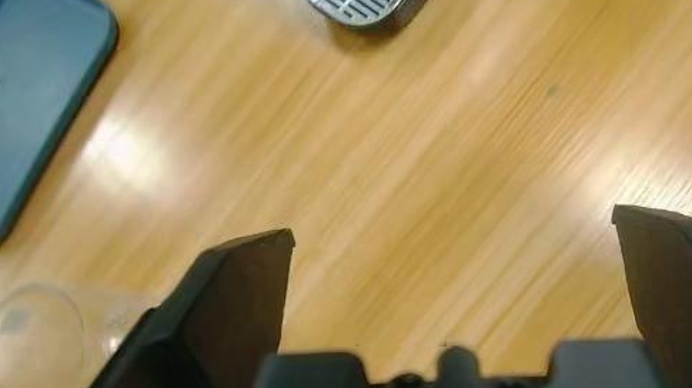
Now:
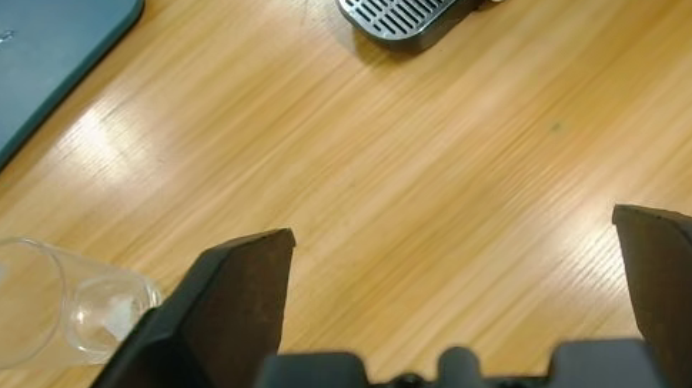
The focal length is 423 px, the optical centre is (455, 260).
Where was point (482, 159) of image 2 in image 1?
[479, 136]
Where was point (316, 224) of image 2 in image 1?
[323, 226]
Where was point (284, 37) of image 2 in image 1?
[260, 38]
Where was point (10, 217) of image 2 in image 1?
[35, 260]
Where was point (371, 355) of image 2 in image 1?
[392, 353]
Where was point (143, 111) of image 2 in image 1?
[138, 137]
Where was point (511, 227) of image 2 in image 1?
[517, 205]
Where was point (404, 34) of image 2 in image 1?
[376, 16]
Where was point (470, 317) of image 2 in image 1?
[485, 303]
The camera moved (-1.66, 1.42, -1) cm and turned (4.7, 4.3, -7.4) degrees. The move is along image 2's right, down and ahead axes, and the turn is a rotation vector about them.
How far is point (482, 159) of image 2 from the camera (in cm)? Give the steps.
In image 1: (479, 136)
Lens distortion: small
Without the rotation = (479, 136) rotated by (-4.7, -4.3, 7.4) degrees = (460, 175)
Shift in x = 460 - 482 = -22 px
Pixels from centre = 460 - 455 = 5 px
Depth = (focal length * move right - pixels from centre * move ahead) / shift = (423 * (-1.66) - 5 * (-1)) / (-22) = (-702.18 - (-5)) / (-22) = -697.18 / (-22) = 31.7 cm
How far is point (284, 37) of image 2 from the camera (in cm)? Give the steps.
In image 1: (260, 38)
Lens distortion: small
Without the rotation = (260, 38) rotated by (-4.7, -4.3, 7.4) degrees = (258, 49)
Shift in x = 258 - 284 = -26 px
Pixels from centre = 258 - 455 = -197 px
Depth = (focal length * move right - pixels from centre * move ahead) / shift = (423 * (-1.66) - (-197) * (-1)) / (-26) = (-702.18 - 197) / (-26) = -899.18 / (-26) = 34.6 cm
